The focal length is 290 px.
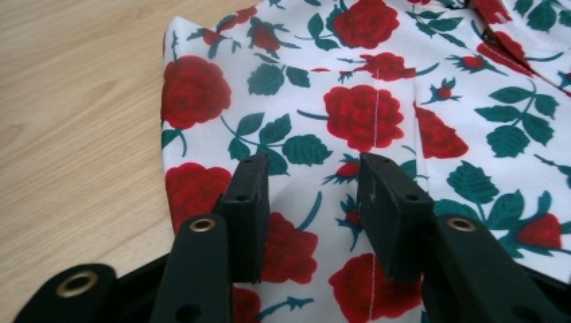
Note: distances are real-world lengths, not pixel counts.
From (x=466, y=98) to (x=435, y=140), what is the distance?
3.2 cm

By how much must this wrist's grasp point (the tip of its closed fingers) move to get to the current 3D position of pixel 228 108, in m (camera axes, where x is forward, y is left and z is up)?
(0.017, 0.035, 0.032)

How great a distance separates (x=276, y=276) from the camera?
90 millimetres

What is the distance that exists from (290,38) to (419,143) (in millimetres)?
96

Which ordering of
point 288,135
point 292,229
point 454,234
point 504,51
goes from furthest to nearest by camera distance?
point 504,51, point 288,135, point 292,229, point 454,234

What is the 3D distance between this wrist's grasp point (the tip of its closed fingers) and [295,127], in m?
0.023

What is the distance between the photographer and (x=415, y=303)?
0.081 metres

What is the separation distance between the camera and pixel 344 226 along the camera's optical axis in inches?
3.69

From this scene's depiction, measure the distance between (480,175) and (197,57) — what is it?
138 mm

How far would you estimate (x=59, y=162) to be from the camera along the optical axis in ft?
0.447

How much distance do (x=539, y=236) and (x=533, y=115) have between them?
5.2 cm

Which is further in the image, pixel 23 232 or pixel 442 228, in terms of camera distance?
pixel 23 232

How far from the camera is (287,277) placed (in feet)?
0.297

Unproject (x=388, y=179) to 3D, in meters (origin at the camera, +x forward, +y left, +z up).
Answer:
(0.080, -0.028, -0.005)

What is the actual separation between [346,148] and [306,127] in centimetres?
1.9

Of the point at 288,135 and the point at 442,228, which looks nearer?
the point at 442,228

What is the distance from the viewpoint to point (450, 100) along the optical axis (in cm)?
12.7

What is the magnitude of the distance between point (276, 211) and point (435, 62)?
0.115 meters

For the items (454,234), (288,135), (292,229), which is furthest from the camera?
(288,135)

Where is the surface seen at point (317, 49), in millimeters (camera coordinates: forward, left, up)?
(160, -17, 62)

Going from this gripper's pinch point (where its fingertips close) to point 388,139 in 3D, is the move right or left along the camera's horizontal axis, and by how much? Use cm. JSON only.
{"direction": "right", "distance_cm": 3.0}

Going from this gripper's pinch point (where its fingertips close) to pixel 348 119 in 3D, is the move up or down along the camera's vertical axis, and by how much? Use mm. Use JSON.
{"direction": "up", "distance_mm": 25}

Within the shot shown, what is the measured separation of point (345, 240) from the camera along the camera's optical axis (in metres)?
0.091

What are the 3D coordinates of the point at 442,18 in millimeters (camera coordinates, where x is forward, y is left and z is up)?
(166, -89, 83)

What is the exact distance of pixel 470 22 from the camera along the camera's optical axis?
0.163 meters

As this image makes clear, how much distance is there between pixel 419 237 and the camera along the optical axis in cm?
7.1

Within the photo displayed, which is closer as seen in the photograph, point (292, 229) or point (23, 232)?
point (292, 229)
